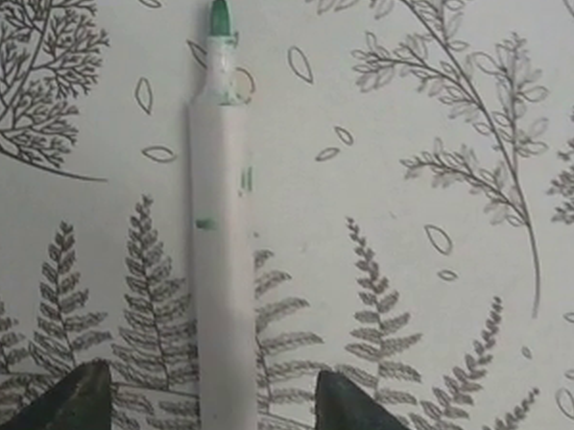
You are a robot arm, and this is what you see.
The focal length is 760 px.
**Question:** The spot at [87, 315] to the spot at [52, 83], how far?
Options: 2.9 centimetres | 4.9 centimetres
**Answer:** 4.9 centimetres

**Question:** Give the depth of the spot at [494, 263] relative to the camera.
Options: 10.5 centimetres | 18.3 centimetres | 6.0 centimetres | 3.4 centimetres
**Answer:** 18.3 centimetres

**Question:** In this picture, how far from the camera is the spot at [8, 258]?
Options: 15.4 centimetres | 21.9 centimetres
**Answer:** 15.4 centimetres

**Question:** Distance of the spot at [52, 83] from the lens?
Options: 7.1 centimetres | 15.1 centimetres | 67.2 centimetres | 31.8 centimetres
**Answer:** 15.1 centimetres

**Question:** Between the spot at [100, 425] and the spot at [87, 315], which is further from where the shot was taken?
Options: the spot at [100, 425] | the spot at [87, 315]
**Answer:** the spot at [87, 315]

**Question:** Can you tell how far the spot at [308, 18] is from the camera?
Options: 28.3 centimetres | 9.2 centimetres | 16.2 centimetres
**Answer:** 16.2 centimetres

**Question:** What's the depth of the spot at [567, 167] in this frame?
Options: 12.2 centimetres | 8.1 centimetres | 27.5 centimetres | 18.3 centimetres
**Answer:** 18.3 centimetres

